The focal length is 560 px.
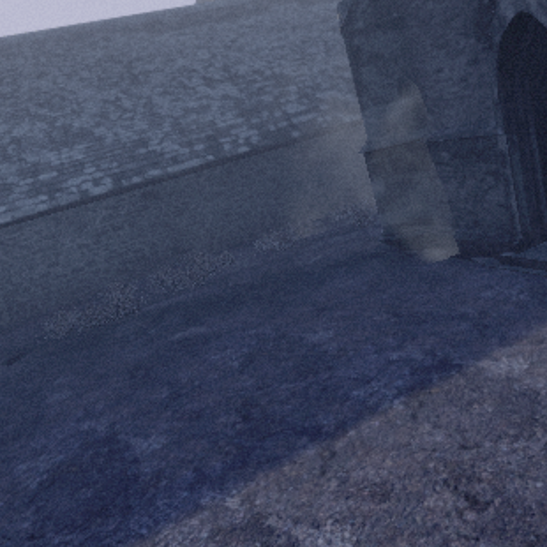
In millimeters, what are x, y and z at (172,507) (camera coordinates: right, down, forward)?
(-1068, 2476, 6087)

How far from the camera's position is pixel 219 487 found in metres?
6.18

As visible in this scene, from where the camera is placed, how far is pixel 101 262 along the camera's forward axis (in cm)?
1756

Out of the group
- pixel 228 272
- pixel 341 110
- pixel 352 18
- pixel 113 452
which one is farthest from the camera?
pixel 341 110

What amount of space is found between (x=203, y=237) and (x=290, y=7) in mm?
12733

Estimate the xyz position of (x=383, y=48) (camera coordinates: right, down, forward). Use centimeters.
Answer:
(229, -466, 1152)

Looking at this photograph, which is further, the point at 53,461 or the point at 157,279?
the point at 157,279

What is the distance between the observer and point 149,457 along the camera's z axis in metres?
7.21

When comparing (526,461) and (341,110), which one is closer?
(526,461)

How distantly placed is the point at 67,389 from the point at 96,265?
770 cm

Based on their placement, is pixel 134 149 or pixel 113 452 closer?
pixel 113 452

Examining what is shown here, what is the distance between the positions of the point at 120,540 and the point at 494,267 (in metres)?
7.71

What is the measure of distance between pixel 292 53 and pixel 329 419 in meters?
18.9

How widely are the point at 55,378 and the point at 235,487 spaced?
629 cm

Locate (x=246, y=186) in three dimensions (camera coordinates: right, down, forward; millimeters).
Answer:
(-900, -2959, 19042)

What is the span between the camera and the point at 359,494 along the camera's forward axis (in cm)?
542

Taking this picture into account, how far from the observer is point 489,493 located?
496 centimetres

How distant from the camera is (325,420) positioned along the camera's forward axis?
22.6 ft

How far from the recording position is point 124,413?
868cm

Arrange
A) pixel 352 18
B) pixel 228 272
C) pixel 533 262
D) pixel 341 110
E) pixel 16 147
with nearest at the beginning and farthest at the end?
1. pixel 533 262
2. pixel 352 18
3. pixel 228 272
4. pixel 16 147
5. pixel 341 110

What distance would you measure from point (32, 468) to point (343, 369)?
444 cm

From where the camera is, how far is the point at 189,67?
840 inches

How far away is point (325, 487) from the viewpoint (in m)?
5.67
